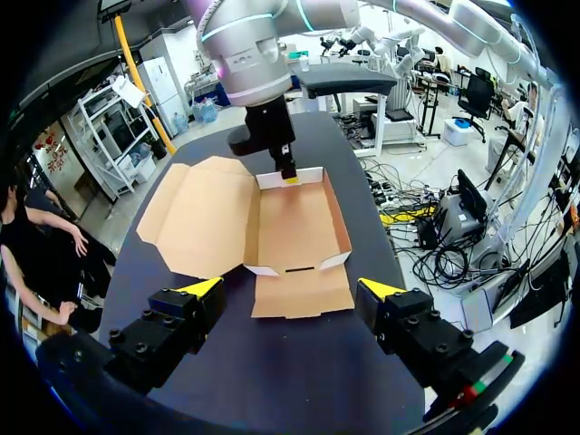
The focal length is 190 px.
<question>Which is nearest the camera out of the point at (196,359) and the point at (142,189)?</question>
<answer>The point at (196,359) is closest.</answer>
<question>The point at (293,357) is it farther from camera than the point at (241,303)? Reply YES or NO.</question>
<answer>NO.</answer>
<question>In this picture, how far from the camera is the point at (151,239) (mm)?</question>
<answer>I'd say 236 mm.</answer>
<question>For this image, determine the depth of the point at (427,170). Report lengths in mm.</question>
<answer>It's 1409 mm away.</answer>
